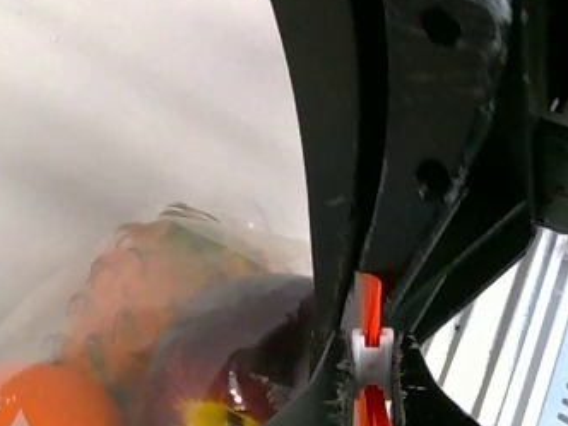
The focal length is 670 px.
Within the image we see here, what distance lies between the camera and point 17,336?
0.332 meters

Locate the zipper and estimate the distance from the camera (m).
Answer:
[370, 310], 0.146 m

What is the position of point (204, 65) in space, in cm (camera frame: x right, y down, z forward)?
(-4.5, -8.6, 40.8)

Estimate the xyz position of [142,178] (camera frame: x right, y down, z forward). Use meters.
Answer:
(-0.075, -0.018, 0.377)

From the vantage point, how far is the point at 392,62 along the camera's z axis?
123 millimetres

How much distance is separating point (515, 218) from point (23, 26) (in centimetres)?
31.4

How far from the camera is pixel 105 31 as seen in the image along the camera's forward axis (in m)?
0.398

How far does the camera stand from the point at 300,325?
193 millimetres

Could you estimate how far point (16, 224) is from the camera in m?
0.351

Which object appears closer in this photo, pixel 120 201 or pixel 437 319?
pixel 437 319

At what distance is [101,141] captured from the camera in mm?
377

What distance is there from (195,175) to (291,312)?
8.02 inches

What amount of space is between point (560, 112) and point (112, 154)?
0.277 metres

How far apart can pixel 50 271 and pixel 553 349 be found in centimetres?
30.5

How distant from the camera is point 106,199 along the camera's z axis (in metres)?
0.368

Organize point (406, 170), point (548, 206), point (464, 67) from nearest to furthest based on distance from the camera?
point (464, 67)
point (406, 170)
point (548, 206)

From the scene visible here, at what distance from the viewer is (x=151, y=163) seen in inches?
14.98

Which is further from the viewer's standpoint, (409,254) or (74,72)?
(74,72)
